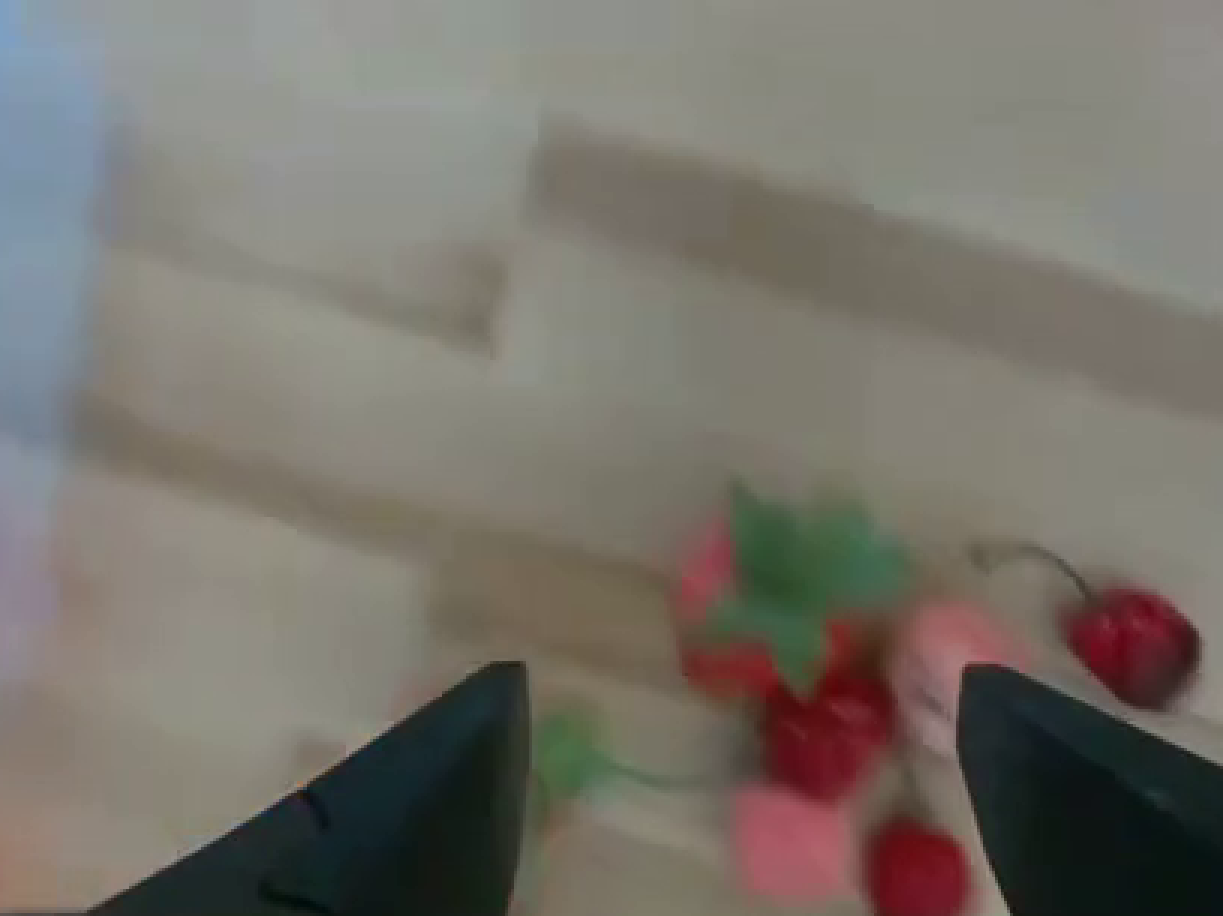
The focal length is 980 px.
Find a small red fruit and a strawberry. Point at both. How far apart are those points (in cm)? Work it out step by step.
Small red fruit: pixel (918, 869), depth ~ 18.3 cm
Strawberry: pixel (824, 734), depth ~ 17.6 cm
Difference in the image plane ~ 3.3 cm
Depth difference = 18.3 - 17.6 = 0.7 cm
Straight-line distance = sqrt(difference in the image plane**2 + depth difference**2) = sqrt(3.3**2 + 0.7**2) = 3.4 cm
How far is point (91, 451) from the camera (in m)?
0.194
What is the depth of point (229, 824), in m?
0.207
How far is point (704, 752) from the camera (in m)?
0.197
